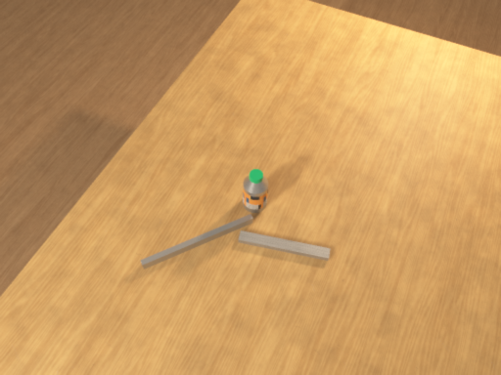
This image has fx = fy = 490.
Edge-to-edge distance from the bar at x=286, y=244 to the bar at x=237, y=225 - 1.2cm
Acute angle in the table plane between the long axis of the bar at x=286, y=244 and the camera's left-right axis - 12°
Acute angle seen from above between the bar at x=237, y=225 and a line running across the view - 27°
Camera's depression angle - 55°
